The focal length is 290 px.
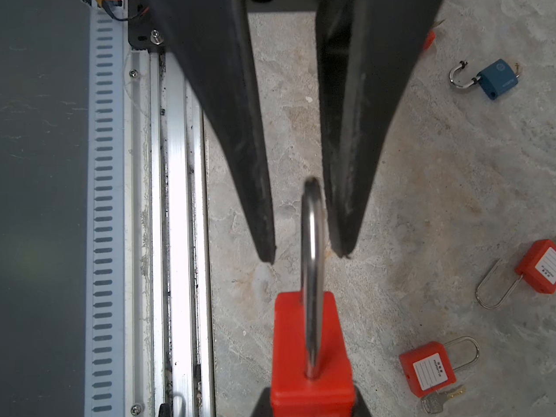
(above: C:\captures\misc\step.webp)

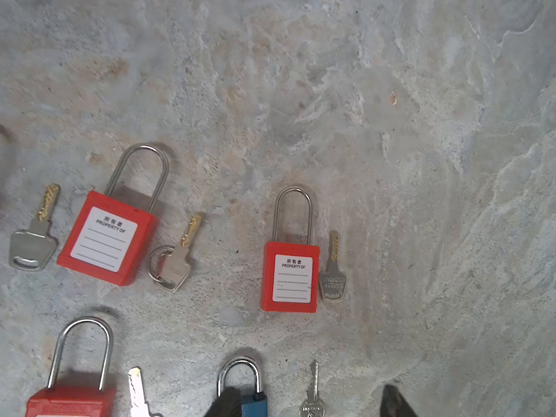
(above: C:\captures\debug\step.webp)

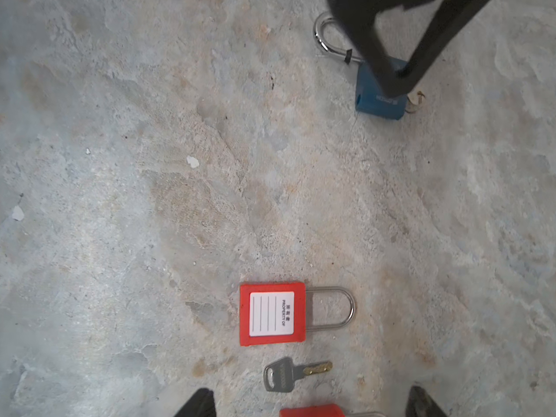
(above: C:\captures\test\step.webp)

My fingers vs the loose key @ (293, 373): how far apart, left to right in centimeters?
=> Left 0.5 centimeters
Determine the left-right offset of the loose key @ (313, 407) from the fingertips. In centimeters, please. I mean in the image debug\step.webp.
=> Right 1.0 centimeters
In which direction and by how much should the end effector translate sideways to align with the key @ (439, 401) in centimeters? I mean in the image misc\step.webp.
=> Right 15.5 centimeters
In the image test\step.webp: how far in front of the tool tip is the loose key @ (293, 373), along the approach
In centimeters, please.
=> About 9.4 centimeters
